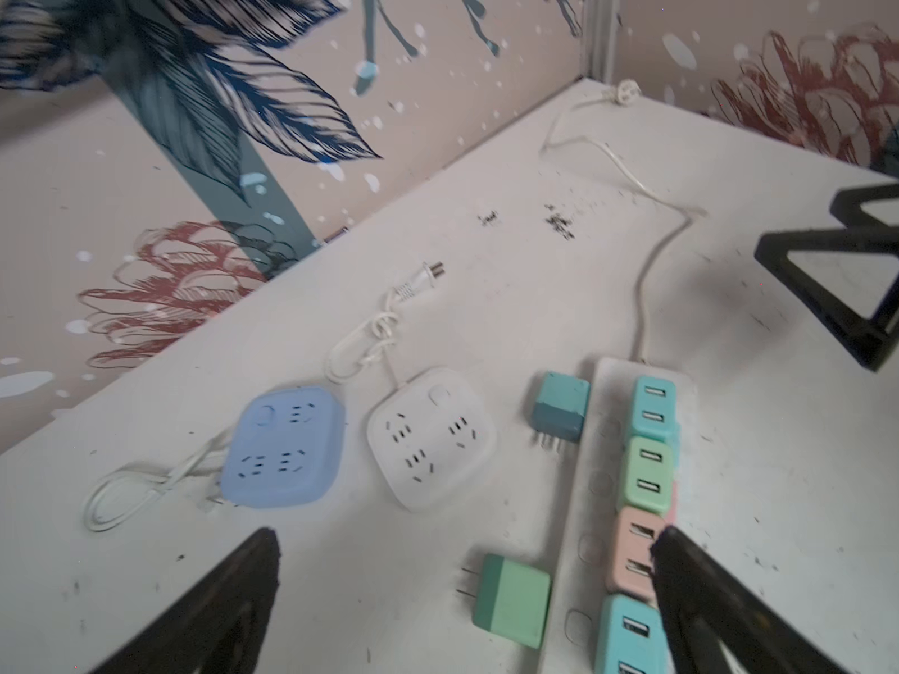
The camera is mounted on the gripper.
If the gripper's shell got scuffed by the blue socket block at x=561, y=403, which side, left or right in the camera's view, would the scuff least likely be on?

left

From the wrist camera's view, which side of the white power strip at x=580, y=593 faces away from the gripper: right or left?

right

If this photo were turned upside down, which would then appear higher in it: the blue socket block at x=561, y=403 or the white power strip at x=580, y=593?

the white power strip

